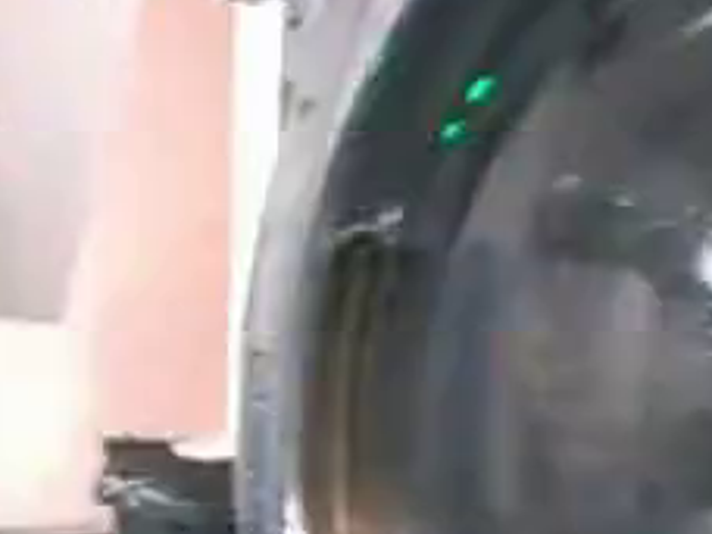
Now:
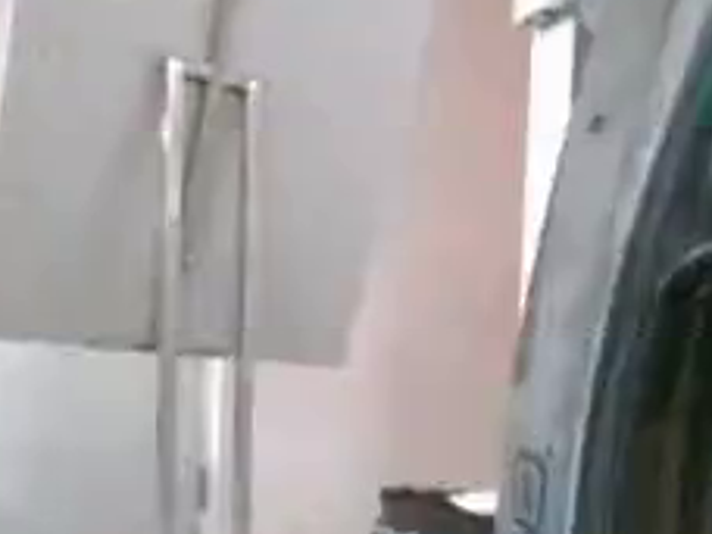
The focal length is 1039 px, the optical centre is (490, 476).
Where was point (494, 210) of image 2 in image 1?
[203, 172]
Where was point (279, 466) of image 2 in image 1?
out of view
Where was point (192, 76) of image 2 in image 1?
out of view
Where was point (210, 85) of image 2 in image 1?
out of view
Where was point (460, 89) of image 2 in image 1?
[164, 47]
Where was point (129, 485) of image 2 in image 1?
out of view
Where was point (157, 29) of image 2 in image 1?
out of view
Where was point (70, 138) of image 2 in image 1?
out of view
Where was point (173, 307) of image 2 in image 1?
out of view
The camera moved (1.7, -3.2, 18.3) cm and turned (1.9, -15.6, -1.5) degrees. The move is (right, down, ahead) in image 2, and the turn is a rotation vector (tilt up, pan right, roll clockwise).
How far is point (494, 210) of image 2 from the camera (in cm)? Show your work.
In image 1: (203, 172)
Lens distortion: small
With the camera's turn undone = (203, 172) rotated by (-1.9, 15.6, 1.5) degrees = (501, 216)
Shift in x = 501 - 494 = 7 px, too small to triangulate
Depth ≈ 357.3 cm
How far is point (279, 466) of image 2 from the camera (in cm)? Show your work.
In image 1: out of view, so can't triangulate
Depth ≈ 330.4 cm
